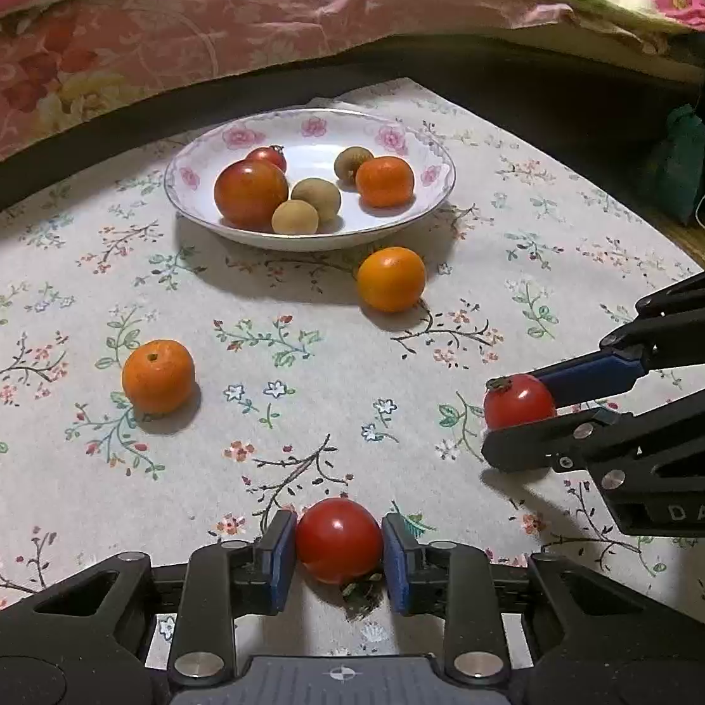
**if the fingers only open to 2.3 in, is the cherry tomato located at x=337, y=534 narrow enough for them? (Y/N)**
Y

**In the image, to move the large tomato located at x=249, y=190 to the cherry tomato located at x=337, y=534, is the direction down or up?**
down

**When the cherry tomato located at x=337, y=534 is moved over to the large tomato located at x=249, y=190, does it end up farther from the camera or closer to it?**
farther

